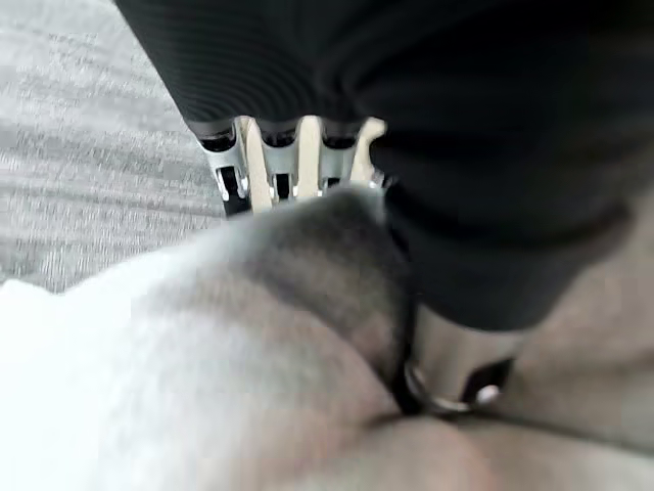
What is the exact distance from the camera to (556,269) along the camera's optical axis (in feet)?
0.227

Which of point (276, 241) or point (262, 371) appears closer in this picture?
point (262, 371)

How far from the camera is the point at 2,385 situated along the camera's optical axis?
95 millimetres

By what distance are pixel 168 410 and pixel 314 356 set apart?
0.103 ft

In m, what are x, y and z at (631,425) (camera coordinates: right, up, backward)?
(0.062, -0.034, -0.066)

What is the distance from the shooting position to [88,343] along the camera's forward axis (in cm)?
8.7

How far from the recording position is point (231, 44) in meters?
0.065

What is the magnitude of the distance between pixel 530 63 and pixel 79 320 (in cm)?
12.6

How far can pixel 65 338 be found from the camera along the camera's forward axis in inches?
3.75

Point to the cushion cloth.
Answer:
(205, 369)

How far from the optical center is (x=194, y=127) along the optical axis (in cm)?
10.6

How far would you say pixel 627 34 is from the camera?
43 millimetres

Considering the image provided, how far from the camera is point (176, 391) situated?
6.7cm

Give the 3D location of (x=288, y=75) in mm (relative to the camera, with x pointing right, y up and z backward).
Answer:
(-10, 42, -71)

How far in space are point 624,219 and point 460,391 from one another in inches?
2.00

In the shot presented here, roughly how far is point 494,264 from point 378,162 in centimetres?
3.1

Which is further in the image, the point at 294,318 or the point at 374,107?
the point at 294,318
